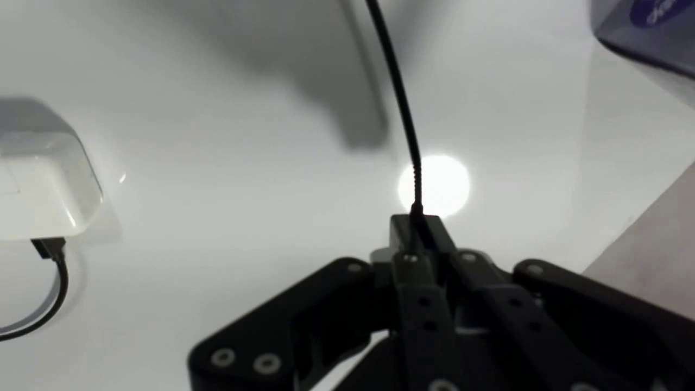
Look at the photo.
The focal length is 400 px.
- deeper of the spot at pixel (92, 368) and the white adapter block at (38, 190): The spot at pixel (92, 368)
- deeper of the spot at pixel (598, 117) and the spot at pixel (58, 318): The spot at pixel (58, 318)
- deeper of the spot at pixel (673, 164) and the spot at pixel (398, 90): The spot at pixel (673, 164)
